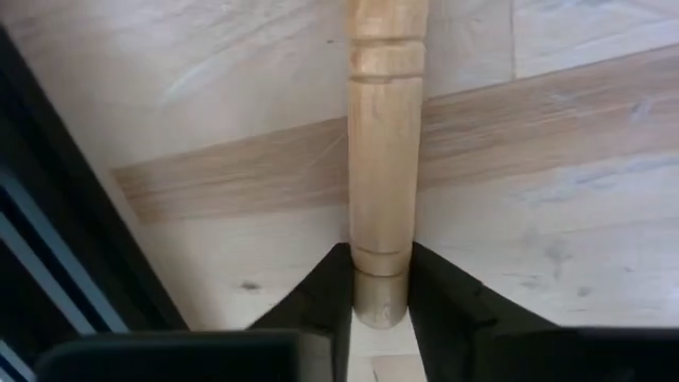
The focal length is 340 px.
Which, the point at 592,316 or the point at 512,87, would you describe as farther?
the point at 592,316

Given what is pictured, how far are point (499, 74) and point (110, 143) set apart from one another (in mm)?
97

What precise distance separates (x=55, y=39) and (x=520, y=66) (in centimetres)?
10.4

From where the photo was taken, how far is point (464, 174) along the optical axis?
8.5 centimetres

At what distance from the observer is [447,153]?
0.274 feet

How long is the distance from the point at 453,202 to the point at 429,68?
0.034 metres

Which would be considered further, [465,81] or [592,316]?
[592,316]

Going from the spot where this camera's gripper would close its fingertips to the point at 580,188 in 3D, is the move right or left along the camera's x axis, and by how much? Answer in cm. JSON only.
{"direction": "right", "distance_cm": 4.7}

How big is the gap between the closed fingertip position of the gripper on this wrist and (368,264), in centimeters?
2.1

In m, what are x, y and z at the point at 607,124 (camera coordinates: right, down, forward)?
(0.058, -0.015, 0.074)

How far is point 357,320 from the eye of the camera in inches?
4.51

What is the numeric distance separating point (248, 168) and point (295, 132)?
0.61 inches

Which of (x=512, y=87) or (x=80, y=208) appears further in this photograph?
(x=80, y=208)

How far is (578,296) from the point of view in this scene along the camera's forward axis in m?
0.098

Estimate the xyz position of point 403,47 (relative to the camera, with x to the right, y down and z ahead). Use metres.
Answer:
(0.012, -0.029, 0.068)

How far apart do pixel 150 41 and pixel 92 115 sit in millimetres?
27

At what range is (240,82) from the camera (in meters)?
0.078

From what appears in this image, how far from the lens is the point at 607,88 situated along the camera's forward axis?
0.232 feet

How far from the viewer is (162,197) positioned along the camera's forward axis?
96mm

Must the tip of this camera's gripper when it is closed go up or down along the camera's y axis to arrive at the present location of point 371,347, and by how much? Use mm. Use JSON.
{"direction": "down", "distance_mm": 35}

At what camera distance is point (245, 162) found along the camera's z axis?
0.288 feet

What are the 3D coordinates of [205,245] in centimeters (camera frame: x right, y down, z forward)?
(-4.1, 1.5, 10.2)

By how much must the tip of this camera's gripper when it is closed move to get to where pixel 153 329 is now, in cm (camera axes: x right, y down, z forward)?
(-7.6, 2.8, 1.0)

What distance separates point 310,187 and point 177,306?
6.9cm

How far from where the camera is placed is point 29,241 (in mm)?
99
